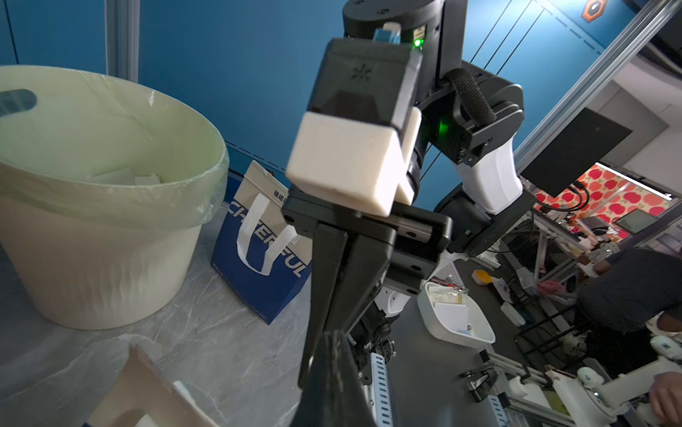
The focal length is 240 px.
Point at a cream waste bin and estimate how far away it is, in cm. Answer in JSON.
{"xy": [92, 259], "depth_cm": 29.0}
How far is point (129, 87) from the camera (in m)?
0.39
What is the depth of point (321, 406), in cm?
6.1
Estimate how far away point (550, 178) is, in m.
0.70
